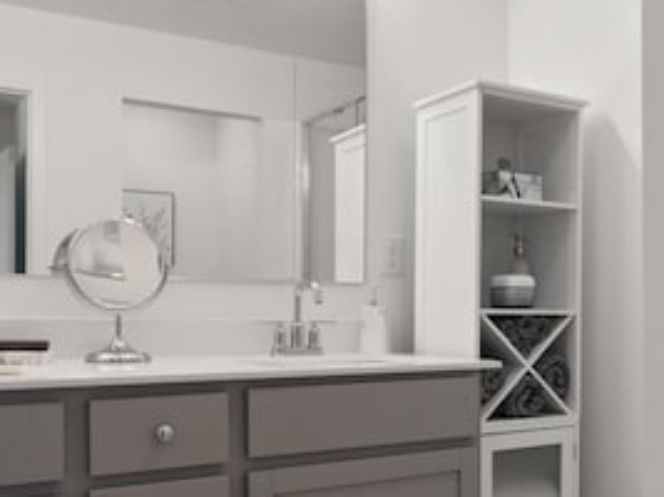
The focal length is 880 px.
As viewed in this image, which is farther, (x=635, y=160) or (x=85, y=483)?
(x=635, y=160)

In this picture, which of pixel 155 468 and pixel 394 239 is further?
pixel 394 239

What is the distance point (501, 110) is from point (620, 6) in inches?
17.5

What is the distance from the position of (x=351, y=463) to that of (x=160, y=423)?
445mm

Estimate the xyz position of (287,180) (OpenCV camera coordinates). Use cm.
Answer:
(-12, -19, 254)

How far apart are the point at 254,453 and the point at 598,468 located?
1198mm

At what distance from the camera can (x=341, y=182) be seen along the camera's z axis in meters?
2.61

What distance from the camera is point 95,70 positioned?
233 cm

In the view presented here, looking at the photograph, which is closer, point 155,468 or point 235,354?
point 155,468

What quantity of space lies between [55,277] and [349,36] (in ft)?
3.61

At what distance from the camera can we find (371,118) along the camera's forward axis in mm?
2696

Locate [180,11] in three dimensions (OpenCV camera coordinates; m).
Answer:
(-0.39, -0.62, 2.46)

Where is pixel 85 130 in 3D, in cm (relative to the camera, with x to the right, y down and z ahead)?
(-60, -28, 231)

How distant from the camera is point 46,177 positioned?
2.25 metres

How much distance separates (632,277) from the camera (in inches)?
95.5

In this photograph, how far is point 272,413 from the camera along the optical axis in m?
1.83

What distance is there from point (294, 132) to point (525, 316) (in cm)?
84

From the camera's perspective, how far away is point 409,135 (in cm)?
275

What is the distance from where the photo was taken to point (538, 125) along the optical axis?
8.81 ft

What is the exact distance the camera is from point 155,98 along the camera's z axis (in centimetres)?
240

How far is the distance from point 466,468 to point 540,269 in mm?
799
